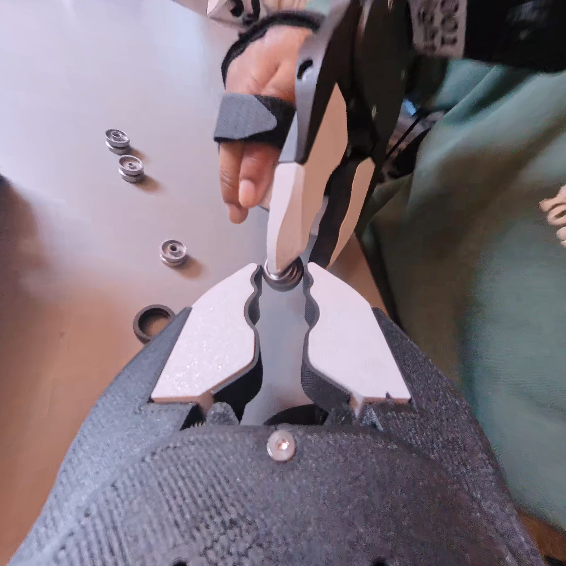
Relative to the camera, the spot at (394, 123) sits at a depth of 160 mm.
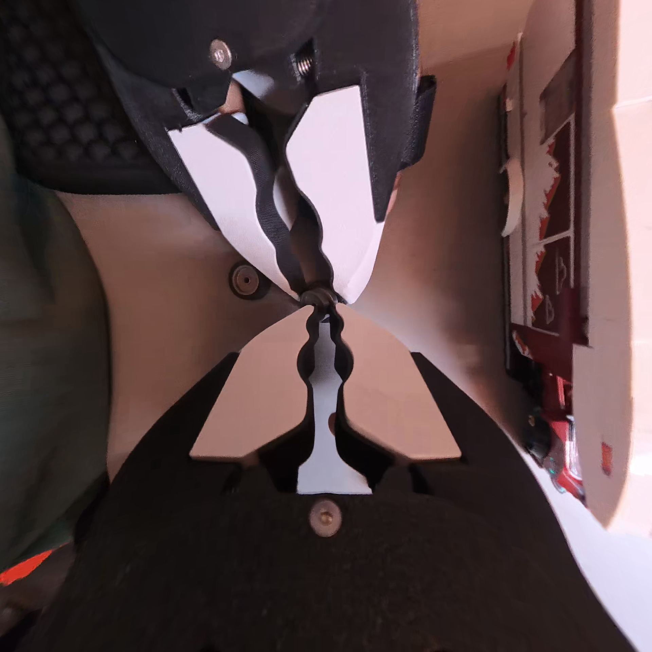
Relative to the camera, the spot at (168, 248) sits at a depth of 185 mm.
